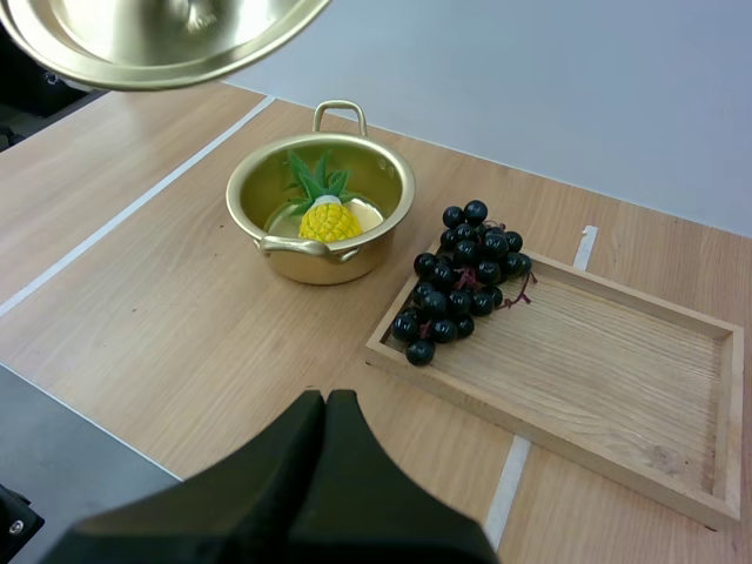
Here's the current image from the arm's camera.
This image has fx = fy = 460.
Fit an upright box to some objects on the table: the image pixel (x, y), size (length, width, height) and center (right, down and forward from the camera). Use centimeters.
1. wooden tray: [642, 391]; [25.5, 16.1, 2.4]; [14.2, 5.4, 35.9] cm

